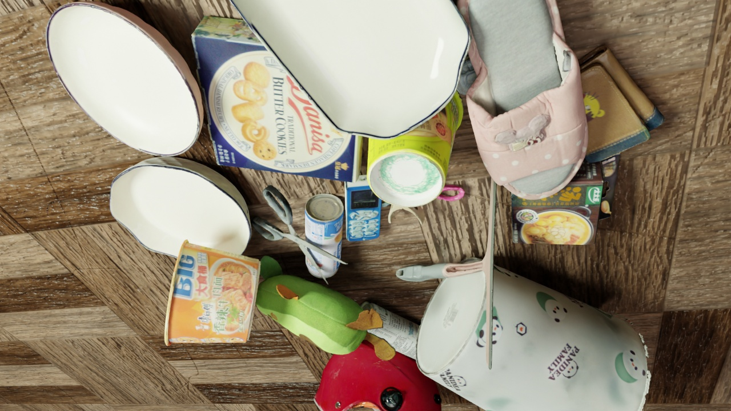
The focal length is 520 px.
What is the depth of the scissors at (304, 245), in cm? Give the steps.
Edge pixels: (267, 186), (346, 264)
True size parallel to the image plane ≈ 15.6 cm
Size in pixels = √((346 − 267)² + (264 − 186)²) = 111 px
Depth = focal length × true size ÷ size in pixels = 520 × 15.6 ÷ 111 = 73.1 cm
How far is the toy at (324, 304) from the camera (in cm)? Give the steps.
Edge pixels: (259, 283), (395, 354)
True size parallel to the image plane ≈ 23.5 cm
Size in pixels = √((395 − 259)² + (354 − 283)²) = 153 px
Depth = focal length × true size ÷ size in pixels = 520 × 23.5 ÷ 153 = 79.9 cm
